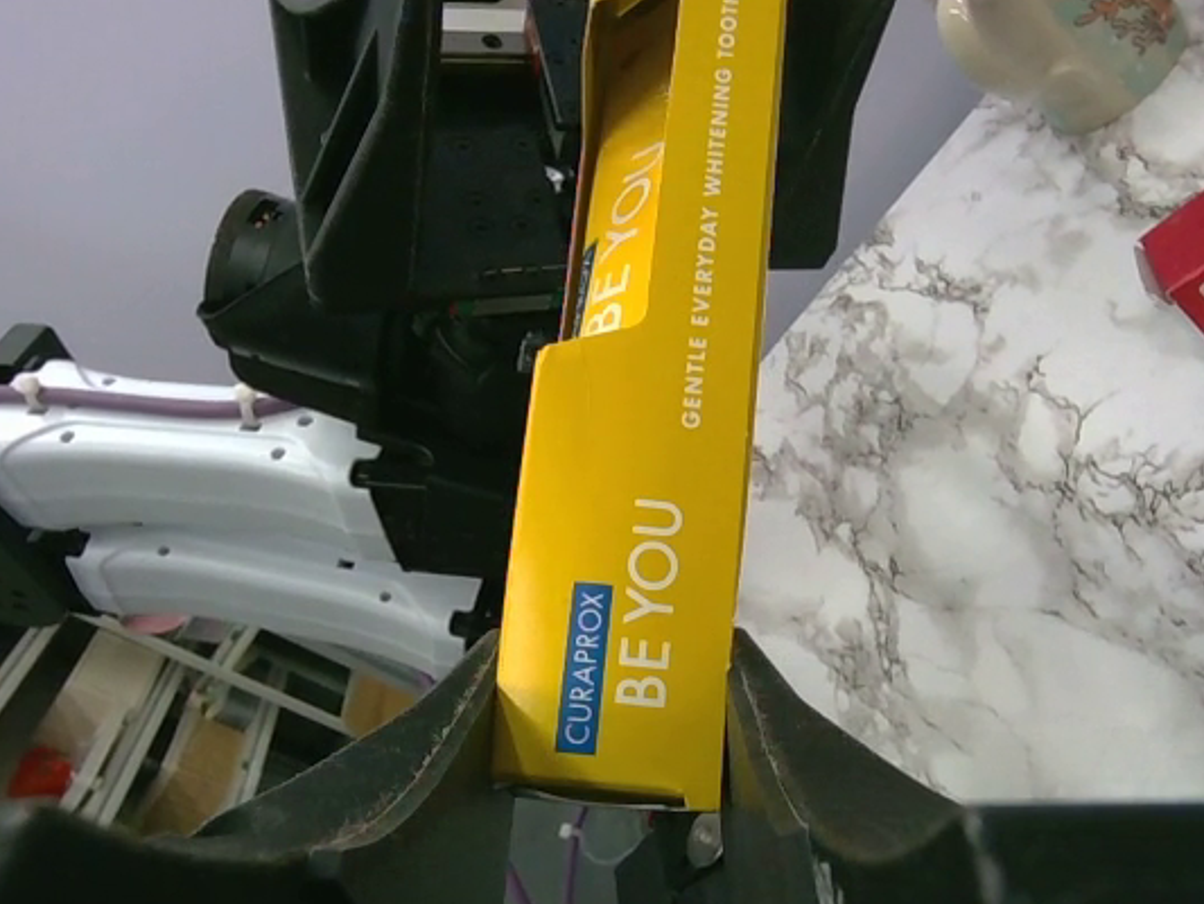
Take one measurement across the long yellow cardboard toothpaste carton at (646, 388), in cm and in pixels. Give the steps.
Actual span ≈ 3.1 cm
Endpoints: (535, 378), (754, 398)
Span in pixels = √((754 - 535)² + (398 - 378)²) = 220 px
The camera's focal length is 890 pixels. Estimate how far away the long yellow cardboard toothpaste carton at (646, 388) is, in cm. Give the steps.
Depth = focal length × actual span / span in pixels = 890 × 3.1 / 220 = 12.5 cm
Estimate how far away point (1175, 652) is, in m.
0.302
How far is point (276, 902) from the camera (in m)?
0.051
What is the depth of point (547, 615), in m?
0.120
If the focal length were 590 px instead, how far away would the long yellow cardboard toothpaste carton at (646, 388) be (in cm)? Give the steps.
Depth = focal length × actual span / span in pixels = 590 × 3.1 / 220 = 8.3 cm
